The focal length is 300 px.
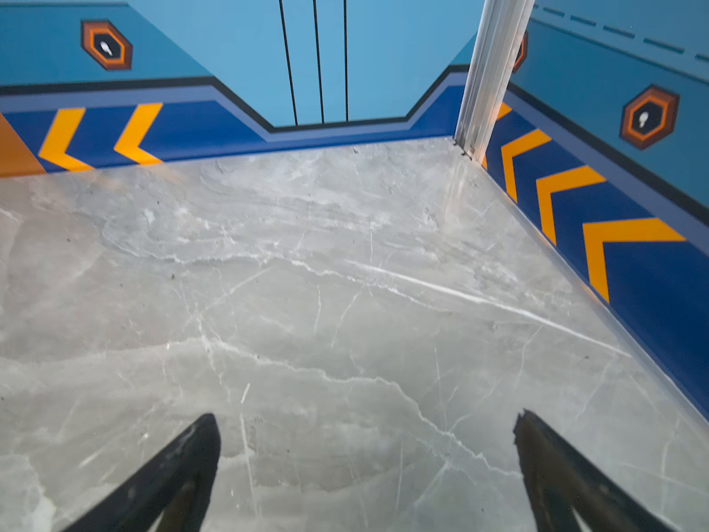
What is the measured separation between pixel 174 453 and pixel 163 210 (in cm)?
30.6

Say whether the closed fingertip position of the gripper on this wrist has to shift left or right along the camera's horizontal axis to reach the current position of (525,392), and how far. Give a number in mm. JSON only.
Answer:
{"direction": "right", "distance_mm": 114}

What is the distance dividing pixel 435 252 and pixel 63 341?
0.30 m

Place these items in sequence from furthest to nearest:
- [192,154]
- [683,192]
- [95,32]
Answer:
[192,154], [95,32], [683,192]

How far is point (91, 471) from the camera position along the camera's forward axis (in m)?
0.18

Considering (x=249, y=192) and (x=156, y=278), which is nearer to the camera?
(x=156, y=278)

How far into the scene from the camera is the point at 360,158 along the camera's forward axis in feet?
1.29

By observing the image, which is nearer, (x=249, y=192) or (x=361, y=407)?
(x=361, y=407)

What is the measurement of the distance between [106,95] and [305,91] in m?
0.23

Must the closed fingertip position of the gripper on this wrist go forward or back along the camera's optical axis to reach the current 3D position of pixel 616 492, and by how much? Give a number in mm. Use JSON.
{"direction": "back", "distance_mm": 35}

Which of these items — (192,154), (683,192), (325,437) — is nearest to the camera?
(325,437)

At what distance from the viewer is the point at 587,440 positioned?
181 millimetres

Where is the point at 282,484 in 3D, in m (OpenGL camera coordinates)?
(-0.040, -0.113, -0.171)

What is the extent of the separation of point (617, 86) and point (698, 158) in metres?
0.09

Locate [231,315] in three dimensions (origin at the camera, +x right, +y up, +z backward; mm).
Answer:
(-96, -36, -240)

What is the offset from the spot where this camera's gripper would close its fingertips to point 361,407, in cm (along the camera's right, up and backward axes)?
(0.1, -3.8, -10.0)

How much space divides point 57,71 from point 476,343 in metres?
0.50

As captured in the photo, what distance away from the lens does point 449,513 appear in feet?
0.53

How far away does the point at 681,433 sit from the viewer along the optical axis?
18.2cm

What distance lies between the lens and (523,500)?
0.536ft

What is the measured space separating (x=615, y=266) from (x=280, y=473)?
1.126 feet

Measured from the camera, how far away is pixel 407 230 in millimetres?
303

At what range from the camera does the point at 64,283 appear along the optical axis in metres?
0.26

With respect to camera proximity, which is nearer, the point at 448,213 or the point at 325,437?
the point at 325,437

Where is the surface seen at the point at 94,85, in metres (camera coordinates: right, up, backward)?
(-0.295, 0.193, -0.348)

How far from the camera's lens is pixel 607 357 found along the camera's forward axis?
0.21 meters

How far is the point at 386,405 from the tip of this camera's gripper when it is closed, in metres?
0.11
